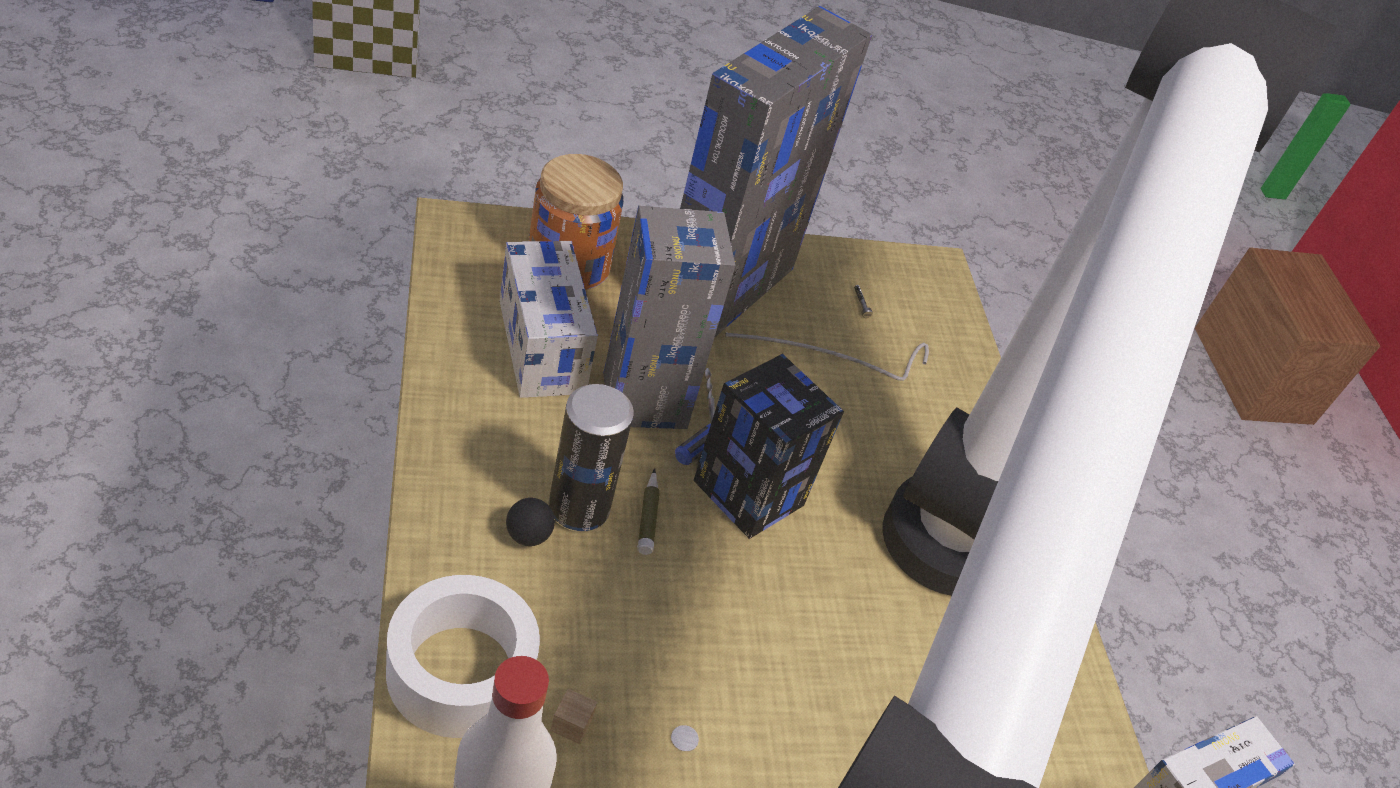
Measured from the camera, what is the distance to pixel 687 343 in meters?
1.07

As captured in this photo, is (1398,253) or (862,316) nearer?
(862,316)

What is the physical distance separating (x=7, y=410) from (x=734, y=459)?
1.26m

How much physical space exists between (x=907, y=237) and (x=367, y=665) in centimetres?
138.0

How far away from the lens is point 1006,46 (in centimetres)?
309.8

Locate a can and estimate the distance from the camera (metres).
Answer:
(589, 456), 0.974 metres

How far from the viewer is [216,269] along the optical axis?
205.0 cm

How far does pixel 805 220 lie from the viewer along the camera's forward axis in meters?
1.28

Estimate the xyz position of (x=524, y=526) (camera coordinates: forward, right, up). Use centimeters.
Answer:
(100.3, -14.1, -10.7)

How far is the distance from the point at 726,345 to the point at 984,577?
0.66 metres

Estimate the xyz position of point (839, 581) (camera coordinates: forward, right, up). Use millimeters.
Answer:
(1070, 120, -161)

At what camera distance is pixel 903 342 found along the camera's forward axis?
129.6 cm

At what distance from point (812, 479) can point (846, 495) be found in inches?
2.58

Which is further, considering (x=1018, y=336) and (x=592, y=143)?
(x=592, y=143)

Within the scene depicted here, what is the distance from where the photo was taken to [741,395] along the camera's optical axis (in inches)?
39.91

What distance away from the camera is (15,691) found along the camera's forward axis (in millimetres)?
1511

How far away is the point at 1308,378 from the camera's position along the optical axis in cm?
223.3

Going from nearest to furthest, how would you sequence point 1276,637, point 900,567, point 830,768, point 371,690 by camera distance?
point 830,768
point 900,567
point 371,690
point 1276,637
